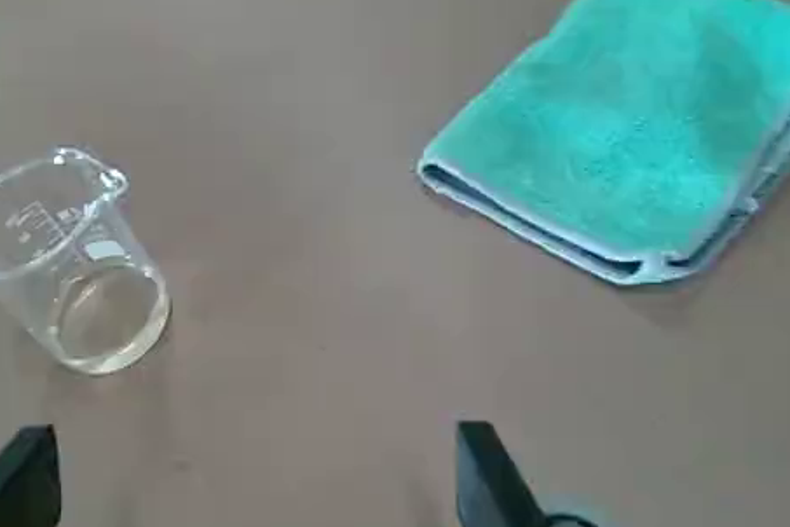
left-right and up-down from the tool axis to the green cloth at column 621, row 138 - right: 13cm, up: 6cm
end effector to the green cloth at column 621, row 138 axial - 12cm
